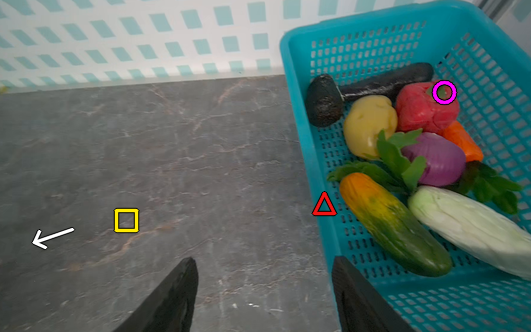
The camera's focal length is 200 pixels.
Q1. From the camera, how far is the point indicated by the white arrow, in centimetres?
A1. The camera is 30.9 cm from the point indicated by the white arrow.

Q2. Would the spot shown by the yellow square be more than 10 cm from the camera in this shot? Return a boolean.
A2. True

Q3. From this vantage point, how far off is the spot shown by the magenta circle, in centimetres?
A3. I'd estimate 24.6 cm.

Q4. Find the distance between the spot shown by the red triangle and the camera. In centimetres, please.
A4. I'd say 17.9 cm.

